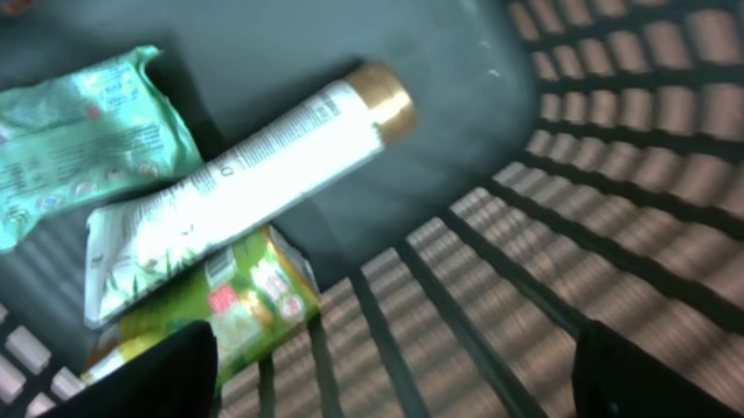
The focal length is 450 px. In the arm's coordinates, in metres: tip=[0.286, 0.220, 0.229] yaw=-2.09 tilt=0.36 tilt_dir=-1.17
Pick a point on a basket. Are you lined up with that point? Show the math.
Basket: pixel (596, 191)
Where the gripper would land: (316, 184)
Gap right in the picture ≈ 0.143 m
Gap up in the picture ≈ 0.007 m
Picture right, in the arm's axes = (cos(yaw), sin(yaw)) = (cos(-2.09), sin(-2.09)) = (-0.496, -0.868)
Picture up, in the arm's axes = (-sin(yaw), cos(yaw)) = (0.868, -0.496)
Move = gap right * picture right + gap up * picture up = 0.143 * (-0.496, -0.868) + 0.007 * (0.868, -0.496) = (-0.065, -0.128) m
Target = tip + move = (0.286, 0.220) + (-0.065, -0.128) = (0.221, 0.092) m
Distance to move = sqrt((-0.065)^2 + (-0.128)^2) = 0.144 m
Lined up (within 0.02 m)? 0.144 >= 0.02, so no
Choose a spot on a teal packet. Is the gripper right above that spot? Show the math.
Teal packet: pixel (77, 138)
Where the gripper would land: (316, 184)
Gap right in the picture ≈ -0.131 m
Gap up in the picture ≈ 0.033 m
Picture right, in the arm's axes = (cos(yaw), sin(yaw)) = (cos(-2.09), sin(-2.09)) = (-0.496, -0.868)
Picture up, in the arm's axes = (-sin(yaw), cos(yaw)) = (0.868, -0.496)
Move = gap right * picture right + gap up * picture up = -0.131 * (-0.496, -0.868) + 0.033 * (0.868, -0.496) = (0.094, 0.097) m
Target = tip + move = (0.286, 0.220) + (0.094, 0.097) = (0.380, 0.317) m
Distance to move = sqrt(0.094^2 + 0.097^2) = 0.135 m
Lined up (within 0.02 m)? 0.135 >= 0.02, so no
